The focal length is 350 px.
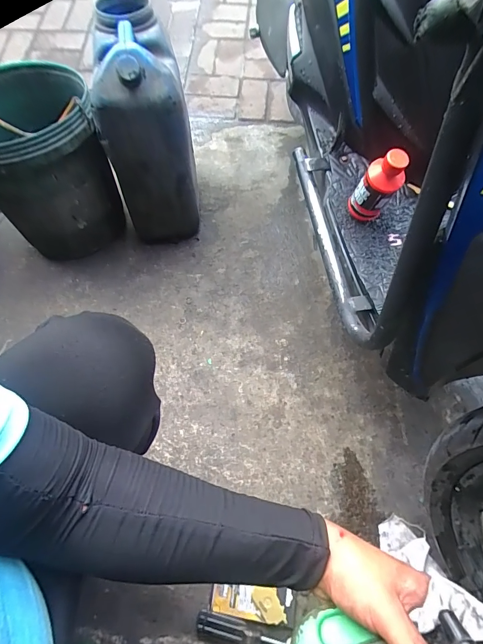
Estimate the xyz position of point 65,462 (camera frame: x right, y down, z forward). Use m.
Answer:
(-0.140, 0.112, 0.280)

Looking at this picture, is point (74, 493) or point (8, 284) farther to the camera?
point (8, 284)

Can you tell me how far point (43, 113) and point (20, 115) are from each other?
0.06 meters

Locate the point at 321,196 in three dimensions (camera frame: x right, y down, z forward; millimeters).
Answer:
(144, -225, 623)

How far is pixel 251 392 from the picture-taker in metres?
0.73

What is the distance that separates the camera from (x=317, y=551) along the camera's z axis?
0.977 feet

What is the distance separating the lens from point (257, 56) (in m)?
1.41

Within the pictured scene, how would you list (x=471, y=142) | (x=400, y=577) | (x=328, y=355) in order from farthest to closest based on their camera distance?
(x=328, y=355) → (x=400, y=577) → (x=471, y=142)

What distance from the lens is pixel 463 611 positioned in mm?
272

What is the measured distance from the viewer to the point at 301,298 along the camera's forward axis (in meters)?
0.85

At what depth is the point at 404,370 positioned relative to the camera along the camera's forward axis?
0.49m

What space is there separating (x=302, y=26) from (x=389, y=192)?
39.6 cm

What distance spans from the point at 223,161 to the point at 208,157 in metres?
0.05

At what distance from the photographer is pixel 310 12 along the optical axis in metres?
0.63

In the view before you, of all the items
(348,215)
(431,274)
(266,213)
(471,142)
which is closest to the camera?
(471,142)

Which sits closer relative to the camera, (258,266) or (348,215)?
(348,215)

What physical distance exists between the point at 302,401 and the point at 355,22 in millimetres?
651

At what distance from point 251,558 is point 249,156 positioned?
1106 millimetres

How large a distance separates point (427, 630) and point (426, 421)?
1.587 feet

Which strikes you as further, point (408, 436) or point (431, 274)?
point (408, 436)

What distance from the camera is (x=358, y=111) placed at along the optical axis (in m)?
0.57

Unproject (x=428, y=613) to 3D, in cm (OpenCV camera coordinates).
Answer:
(14.6, 22.7, 27.3)

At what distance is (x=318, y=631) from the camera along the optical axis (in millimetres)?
292
